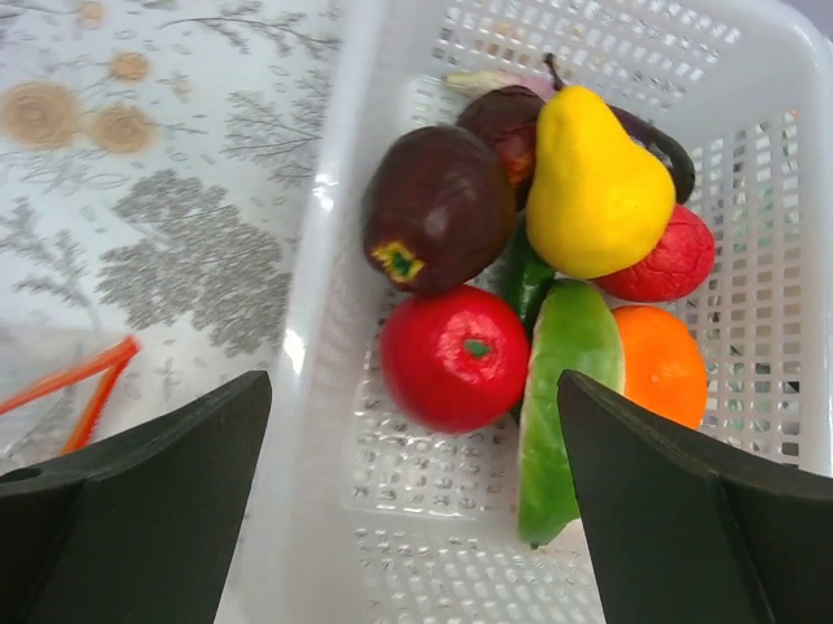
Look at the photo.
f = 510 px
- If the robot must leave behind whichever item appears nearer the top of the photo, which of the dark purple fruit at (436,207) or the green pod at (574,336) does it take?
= the green pod
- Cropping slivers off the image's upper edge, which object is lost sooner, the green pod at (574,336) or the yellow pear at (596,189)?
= the yellow pear
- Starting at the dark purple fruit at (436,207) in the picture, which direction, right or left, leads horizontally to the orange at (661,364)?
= right
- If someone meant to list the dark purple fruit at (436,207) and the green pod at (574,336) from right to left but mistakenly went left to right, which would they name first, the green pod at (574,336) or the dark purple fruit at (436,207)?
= the dark purple fruit
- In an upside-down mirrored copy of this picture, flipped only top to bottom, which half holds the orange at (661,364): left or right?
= right
